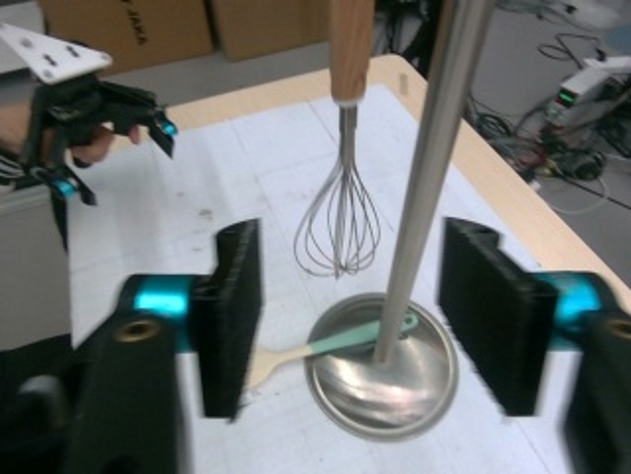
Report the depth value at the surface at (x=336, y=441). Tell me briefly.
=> Along the camera's viewing axis, the surface at (x=336, y=441) is 37.7cm out.
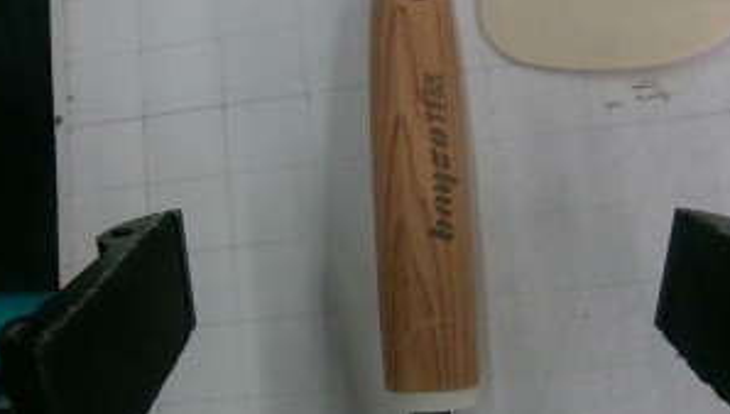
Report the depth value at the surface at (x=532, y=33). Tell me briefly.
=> Along the camera's viewing axis, the surface at (x=532, y=33) is 13.8cm out.
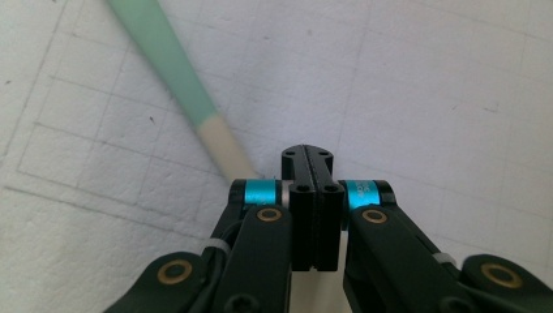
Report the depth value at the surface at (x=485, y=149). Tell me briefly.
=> Along the camera's viewing axis, the surface at (x=485, y=149) is 12.1cm out.
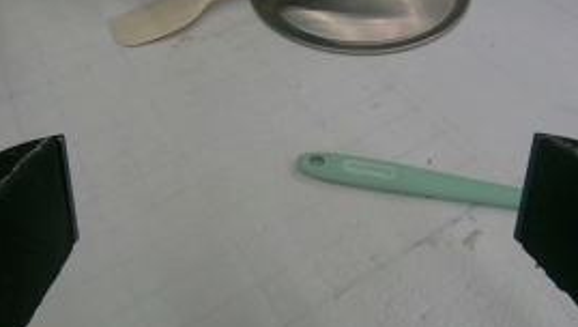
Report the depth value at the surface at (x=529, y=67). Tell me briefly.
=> Along the camera's viewing axis, the surface at (x=529, y=67) is 27.0cm out.
